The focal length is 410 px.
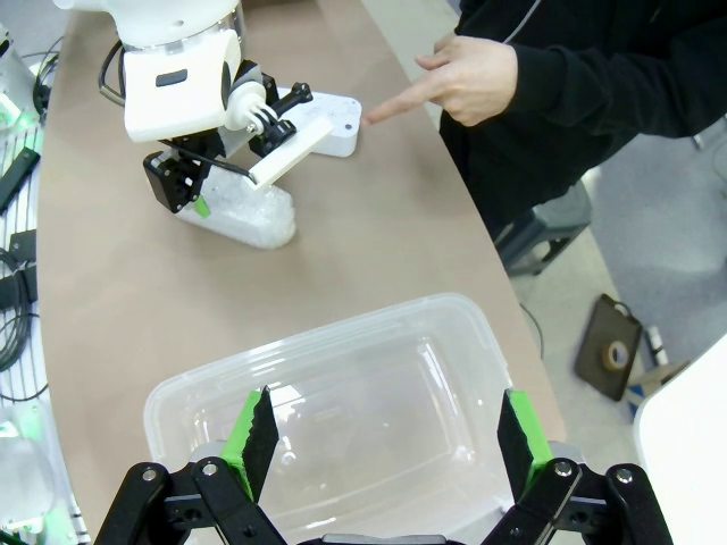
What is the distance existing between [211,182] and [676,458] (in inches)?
29.75

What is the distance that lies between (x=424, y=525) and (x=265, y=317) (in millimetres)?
286

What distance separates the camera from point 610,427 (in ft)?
4.55

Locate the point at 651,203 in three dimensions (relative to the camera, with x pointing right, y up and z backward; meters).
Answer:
(1.551, 0.418, -1.824)

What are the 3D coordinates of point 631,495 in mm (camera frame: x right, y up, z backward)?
(62, -50, -72)

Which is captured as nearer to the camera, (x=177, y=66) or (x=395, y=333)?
(x=177, y=66)

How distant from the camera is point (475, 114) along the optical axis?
1.262 feet

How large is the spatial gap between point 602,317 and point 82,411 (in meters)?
1.73

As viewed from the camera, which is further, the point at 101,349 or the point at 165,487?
the point at 101,349

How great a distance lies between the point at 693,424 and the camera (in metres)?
0.49

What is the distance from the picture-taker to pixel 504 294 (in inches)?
19.83

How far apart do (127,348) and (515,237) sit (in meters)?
1.11

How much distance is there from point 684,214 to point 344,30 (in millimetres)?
2267

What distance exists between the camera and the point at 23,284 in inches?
21.14

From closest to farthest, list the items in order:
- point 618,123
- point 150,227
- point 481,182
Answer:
1. point 618,123
2. point 150,227
3. point 481,182

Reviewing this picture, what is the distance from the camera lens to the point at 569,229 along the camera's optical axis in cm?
118.5

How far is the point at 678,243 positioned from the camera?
5.858 feet

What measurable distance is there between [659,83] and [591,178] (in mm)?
1638

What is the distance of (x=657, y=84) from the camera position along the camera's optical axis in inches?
14.54

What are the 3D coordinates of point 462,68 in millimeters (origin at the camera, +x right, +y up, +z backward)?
(94, 203, -351)

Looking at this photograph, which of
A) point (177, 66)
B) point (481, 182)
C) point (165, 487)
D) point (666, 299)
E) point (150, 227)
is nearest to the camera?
point (165, 487)

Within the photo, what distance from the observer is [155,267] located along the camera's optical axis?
0.45 meters
